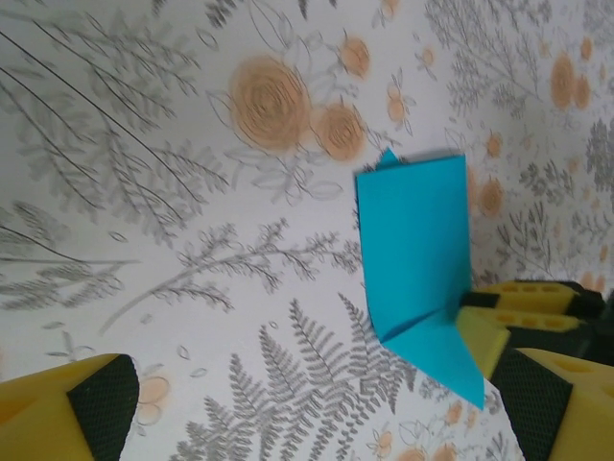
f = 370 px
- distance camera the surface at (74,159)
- 0.13m
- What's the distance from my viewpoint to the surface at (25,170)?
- 0.12m
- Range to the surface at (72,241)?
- 0.13m
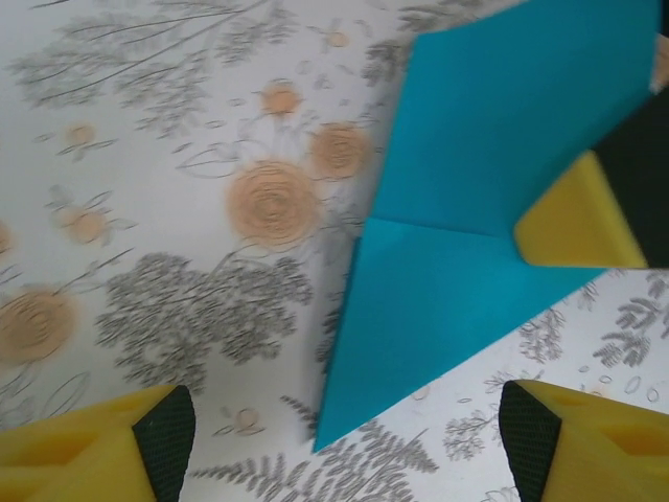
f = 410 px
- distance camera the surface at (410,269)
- 0.16m
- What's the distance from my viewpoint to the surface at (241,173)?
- 0.19m
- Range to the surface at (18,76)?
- 0.18m
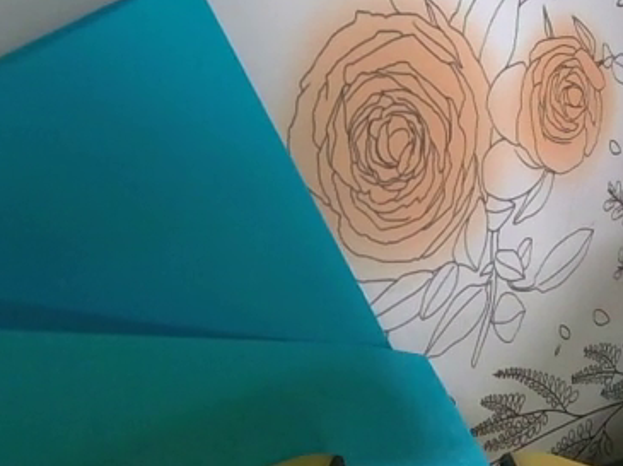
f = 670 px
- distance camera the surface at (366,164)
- 0.10m
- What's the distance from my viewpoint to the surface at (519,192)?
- 0.12m
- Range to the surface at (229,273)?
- 0.08m
